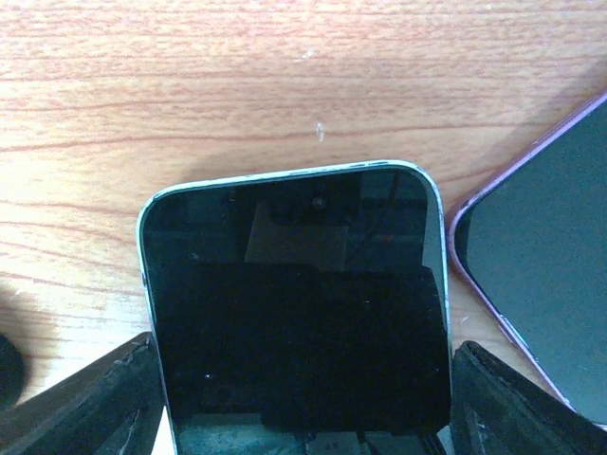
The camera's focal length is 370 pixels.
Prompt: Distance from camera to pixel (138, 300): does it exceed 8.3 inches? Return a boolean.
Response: False

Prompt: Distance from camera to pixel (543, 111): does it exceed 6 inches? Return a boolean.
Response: False

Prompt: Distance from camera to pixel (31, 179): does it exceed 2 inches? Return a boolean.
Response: True

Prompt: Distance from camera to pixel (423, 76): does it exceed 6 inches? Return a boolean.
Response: False

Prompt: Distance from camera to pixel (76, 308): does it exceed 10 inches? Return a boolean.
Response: False

